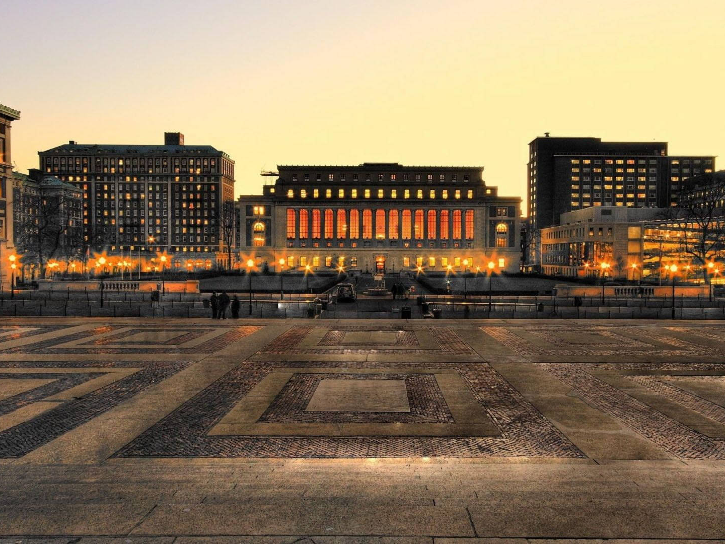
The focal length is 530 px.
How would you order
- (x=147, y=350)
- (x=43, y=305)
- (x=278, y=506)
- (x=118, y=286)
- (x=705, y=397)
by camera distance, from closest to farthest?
(x=278, y=506) < (x=705, y=397) < (x=147, y=350) < (x=43, y=305) < (x=118, y=286)

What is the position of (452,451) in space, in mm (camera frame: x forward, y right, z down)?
(11141, 1895, 3760)

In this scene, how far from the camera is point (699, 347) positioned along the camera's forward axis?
2399 centimetres

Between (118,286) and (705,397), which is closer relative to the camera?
(705,397)

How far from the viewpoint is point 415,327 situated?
102ft

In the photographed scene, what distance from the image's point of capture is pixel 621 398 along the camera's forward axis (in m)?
15.3

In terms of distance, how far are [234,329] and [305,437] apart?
1943 centimetres

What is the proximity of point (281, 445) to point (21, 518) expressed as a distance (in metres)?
4.77

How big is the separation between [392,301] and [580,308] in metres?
16.6

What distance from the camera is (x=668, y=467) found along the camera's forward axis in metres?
10.0

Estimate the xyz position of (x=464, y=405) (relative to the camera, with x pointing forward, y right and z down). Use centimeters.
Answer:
(1463, 284, 369)

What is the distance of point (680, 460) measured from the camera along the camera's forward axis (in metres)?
10.4

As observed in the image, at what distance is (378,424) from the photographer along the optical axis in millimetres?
13025

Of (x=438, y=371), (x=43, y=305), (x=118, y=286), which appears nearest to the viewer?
(x=438, y=371)

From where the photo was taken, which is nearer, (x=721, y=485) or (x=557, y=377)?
(x=721, y=485)

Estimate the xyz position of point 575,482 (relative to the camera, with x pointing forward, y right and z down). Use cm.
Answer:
(945, 384, 378)

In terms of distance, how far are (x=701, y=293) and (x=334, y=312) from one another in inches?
1581

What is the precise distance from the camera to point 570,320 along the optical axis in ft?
114

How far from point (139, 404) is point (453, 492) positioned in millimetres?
9629

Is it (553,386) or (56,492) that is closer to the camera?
(56,492)

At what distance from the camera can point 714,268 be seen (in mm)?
69635

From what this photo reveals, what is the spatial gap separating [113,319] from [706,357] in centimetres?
3320

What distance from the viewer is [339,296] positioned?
161 feet
